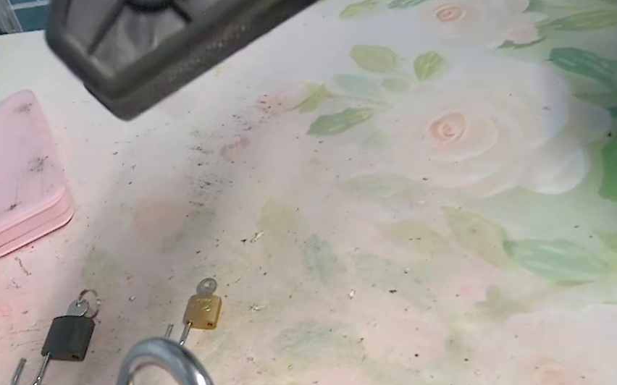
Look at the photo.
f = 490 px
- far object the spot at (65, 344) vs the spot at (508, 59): spot at (508, 59)
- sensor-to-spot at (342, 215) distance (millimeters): 374
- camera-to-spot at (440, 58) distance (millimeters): 496
